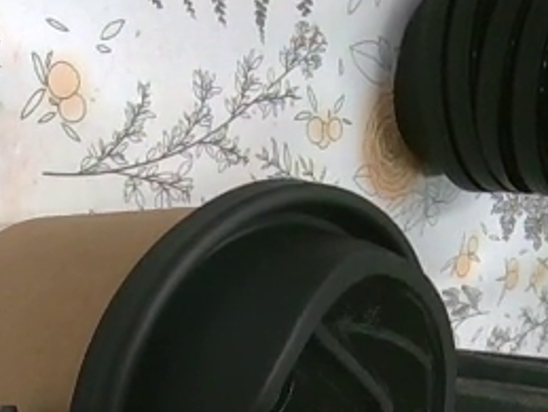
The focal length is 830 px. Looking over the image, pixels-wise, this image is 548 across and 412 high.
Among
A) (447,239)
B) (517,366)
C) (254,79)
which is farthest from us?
(447,239)

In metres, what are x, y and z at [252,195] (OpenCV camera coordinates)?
(-0.004, -0.002, 0.143)

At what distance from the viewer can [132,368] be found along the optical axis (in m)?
0.122

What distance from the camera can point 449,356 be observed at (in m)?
0.163

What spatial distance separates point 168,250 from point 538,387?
10.3 cm

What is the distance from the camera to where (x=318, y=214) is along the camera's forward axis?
154 mm

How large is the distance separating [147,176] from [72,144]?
0.027m

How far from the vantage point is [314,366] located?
0.141 meters

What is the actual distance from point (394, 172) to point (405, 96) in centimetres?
3.0

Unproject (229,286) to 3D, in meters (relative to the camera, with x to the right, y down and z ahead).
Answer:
(-0.007, 0.013, 0.131)

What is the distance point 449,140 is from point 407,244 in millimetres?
151

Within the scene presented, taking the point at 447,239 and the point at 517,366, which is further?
the point at 447,239

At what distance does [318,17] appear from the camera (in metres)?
0.298

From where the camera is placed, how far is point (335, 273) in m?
0.133

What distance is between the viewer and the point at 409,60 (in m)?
0.322

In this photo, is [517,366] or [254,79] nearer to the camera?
[517,366]

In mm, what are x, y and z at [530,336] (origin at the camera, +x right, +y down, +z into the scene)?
(131, 68, 439)

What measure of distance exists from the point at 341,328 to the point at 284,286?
2.1 cm

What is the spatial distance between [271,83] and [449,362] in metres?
0.143

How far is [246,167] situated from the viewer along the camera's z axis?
27.6cm

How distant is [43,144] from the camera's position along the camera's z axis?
0.718 feet

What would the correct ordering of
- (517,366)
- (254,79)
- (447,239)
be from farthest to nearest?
(447,239), (254,79), (517,366)
